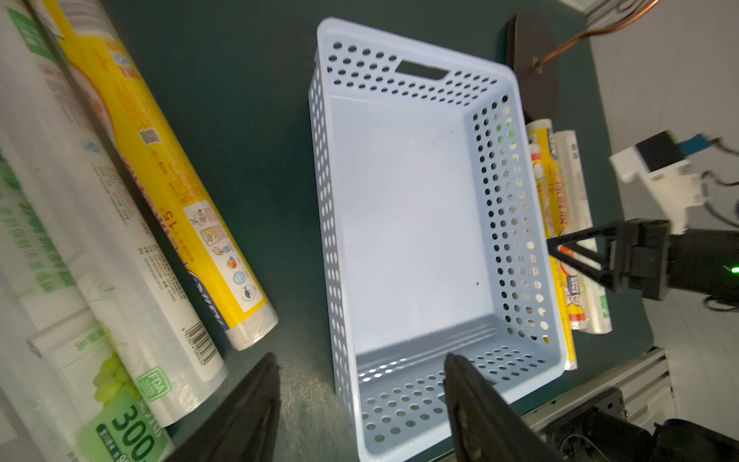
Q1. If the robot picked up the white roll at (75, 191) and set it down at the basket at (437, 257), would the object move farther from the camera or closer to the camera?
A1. farther

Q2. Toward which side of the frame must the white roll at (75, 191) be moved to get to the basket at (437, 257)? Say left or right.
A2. right

